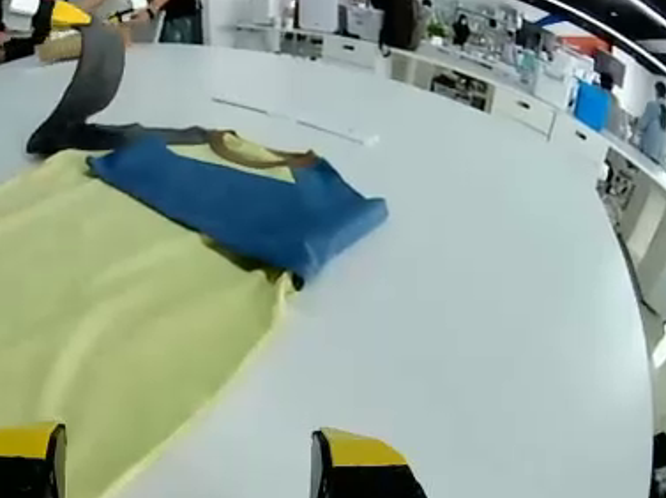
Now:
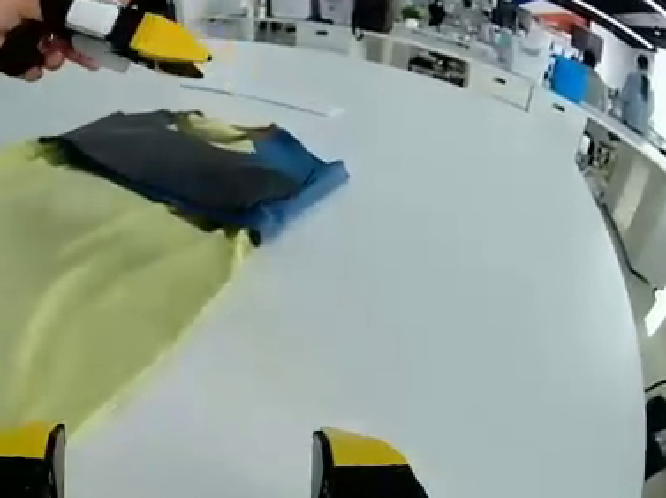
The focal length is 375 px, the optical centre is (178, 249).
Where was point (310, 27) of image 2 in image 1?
[337, 41]
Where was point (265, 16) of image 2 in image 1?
[292, 28]
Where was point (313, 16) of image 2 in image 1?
[340, 30]
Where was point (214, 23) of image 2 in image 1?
[241, 32]
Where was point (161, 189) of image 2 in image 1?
[195, 217]
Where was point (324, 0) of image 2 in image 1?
[351, 15]
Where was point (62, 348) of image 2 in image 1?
[91, 392]
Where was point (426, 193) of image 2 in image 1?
[462, 233]
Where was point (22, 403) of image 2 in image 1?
hidden
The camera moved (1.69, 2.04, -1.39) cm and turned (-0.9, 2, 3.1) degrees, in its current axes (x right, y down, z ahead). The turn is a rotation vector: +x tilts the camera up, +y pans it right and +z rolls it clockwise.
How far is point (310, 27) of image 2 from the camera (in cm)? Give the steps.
In image 1: (337, 41)
Lens distortion: too large to triangulate
Depth by eye ≈ 206.9 cm
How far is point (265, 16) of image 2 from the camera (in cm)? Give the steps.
In image 1: (292, 28)
Lens distortion: too large to triangulate
Depth by eye ≈ 230.1 cm
